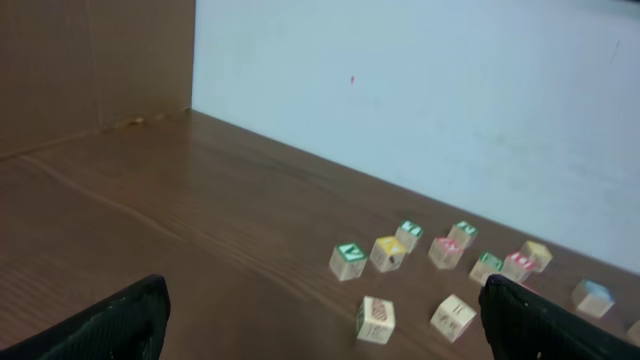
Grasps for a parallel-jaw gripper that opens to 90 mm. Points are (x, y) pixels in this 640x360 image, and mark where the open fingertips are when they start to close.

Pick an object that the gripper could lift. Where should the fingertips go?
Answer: [[421, 301], [479, 350]]

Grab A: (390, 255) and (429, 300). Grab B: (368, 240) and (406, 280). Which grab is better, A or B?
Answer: B

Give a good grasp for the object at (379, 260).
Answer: [[363, 248], [408, 268]]

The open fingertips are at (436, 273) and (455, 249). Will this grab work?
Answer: Yes

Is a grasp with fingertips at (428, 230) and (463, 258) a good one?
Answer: No

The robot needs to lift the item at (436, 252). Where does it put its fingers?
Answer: [[422, 243], [462, 273]]

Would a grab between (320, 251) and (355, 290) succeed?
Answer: Yes

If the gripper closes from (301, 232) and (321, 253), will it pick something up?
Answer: No

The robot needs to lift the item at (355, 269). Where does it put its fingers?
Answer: [[327, 257], [349, 282]]

